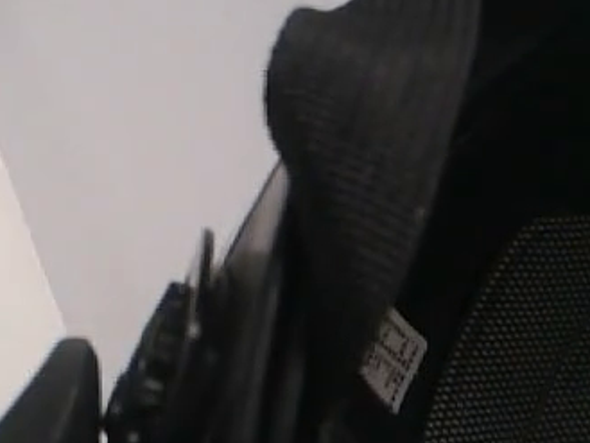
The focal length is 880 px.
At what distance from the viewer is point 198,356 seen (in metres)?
0.096

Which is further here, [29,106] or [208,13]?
[29,106]

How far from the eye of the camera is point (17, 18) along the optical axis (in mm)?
1265

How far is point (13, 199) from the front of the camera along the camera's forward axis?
4.287 ft

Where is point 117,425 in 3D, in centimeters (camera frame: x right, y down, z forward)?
(-1.9, 2.2, 9.7)

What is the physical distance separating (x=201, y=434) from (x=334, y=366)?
1.6 cm

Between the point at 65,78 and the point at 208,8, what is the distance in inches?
13.16

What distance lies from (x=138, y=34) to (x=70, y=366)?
0.940m

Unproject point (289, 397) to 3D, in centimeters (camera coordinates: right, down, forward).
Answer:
(-0.1, 1.9, 9.9)

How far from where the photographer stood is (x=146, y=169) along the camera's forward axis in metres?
0.993

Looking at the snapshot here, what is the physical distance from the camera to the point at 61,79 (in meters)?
1.155

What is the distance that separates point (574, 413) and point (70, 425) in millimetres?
134

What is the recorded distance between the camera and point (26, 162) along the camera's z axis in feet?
4.090

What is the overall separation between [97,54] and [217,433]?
1.037m

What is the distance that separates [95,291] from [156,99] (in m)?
0.267

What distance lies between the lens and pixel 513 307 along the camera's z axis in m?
0.198

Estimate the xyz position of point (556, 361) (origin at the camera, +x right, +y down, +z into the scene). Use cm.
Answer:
(5.5, 2.9, 19.8)

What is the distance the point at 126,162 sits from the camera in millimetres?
1025

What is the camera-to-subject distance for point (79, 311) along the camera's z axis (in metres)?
1.119
